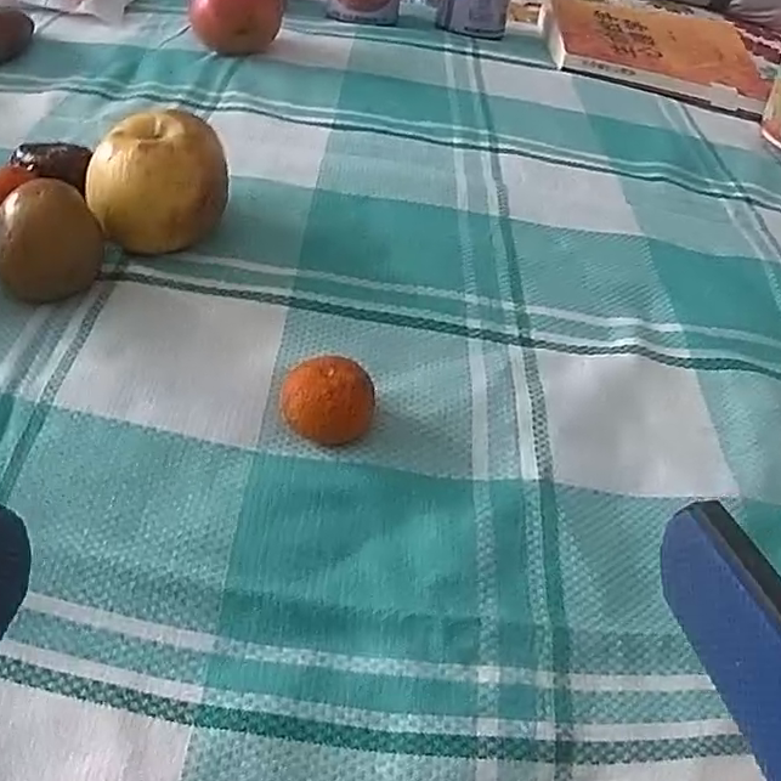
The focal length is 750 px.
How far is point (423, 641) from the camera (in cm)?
19.5
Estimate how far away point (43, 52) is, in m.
0.505
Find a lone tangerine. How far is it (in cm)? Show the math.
Location: (327, 400)
Edge pixels: (278, 401), (377, 401)
Size in pixels = 377 - 278 = 99 px
Real size ≈ 3.3 cm
Distance = focal length × real size / size in pixels = 750 × 3.3 / 99 = 25.0 cm
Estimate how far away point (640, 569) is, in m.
0.221
